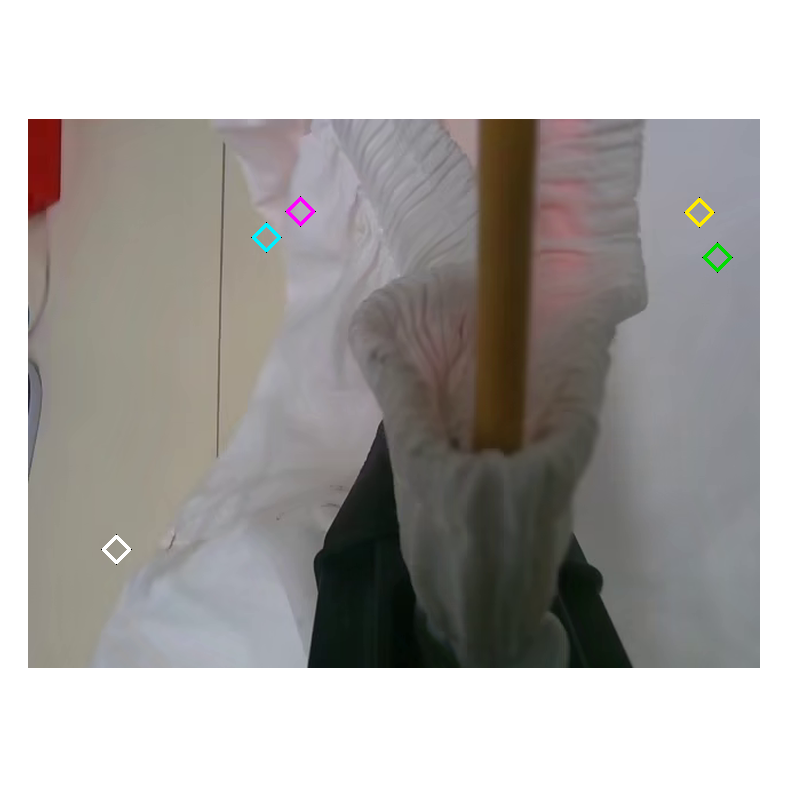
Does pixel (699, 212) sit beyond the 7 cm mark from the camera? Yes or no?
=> yes
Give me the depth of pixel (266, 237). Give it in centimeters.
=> 25.0 cm
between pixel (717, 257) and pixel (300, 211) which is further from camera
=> pixel (300, 211)
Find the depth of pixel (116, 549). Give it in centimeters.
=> 29.2 cm
